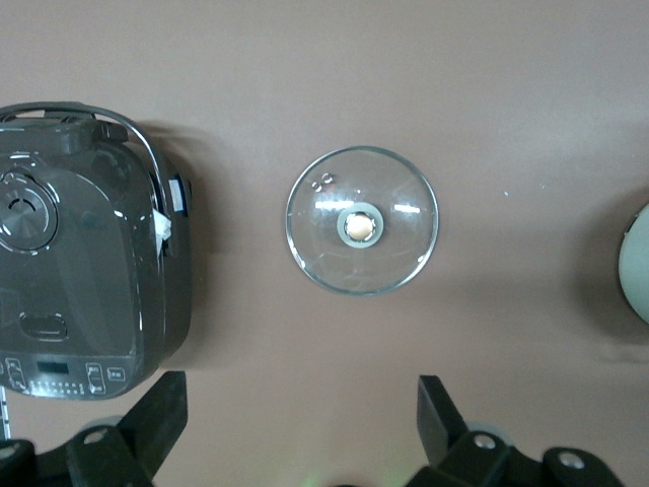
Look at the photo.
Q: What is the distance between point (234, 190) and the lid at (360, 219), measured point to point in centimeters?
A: 22
